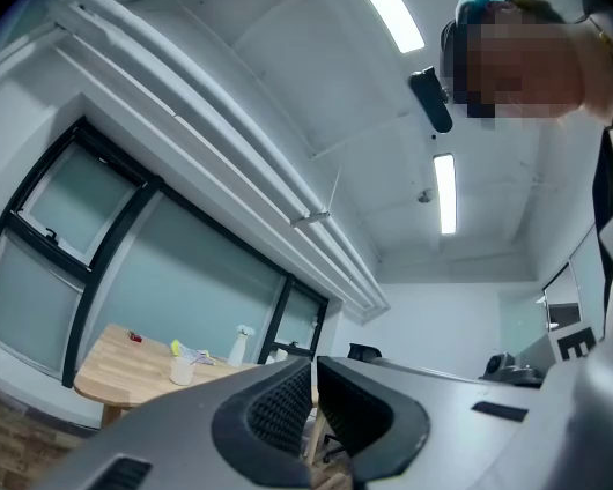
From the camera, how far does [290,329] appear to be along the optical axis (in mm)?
1967

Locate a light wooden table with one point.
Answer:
[124, 375]

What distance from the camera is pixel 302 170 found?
1.867 m

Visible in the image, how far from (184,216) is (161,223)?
0.646 ft

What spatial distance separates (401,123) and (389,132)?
17.1 cm

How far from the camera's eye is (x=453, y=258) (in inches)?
103.90

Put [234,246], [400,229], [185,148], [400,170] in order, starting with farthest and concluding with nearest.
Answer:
[400,229] > [400,170] > [234,246] > [185,148]

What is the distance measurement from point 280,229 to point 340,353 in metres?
1.955

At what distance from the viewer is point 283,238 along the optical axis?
1.691 m

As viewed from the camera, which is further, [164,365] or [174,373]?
[164,365]

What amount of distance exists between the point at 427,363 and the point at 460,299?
1.179 meters

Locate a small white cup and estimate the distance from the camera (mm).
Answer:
[181,371], 435 mm

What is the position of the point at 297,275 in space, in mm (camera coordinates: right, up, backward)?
(-103, -360, -2017)

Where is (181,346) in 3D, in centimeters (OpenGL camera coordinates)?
(-75.9, -58.3, -80.2)

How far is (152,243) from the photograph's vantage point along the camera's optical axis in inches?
41.55

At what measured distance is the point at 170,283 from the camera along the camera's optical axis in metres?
1.115

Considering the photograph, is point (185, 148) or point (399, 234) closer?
point (185, 148)

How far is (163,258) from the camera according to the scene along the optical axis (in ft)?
3.634

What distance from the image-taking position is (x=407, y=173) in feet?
6.579
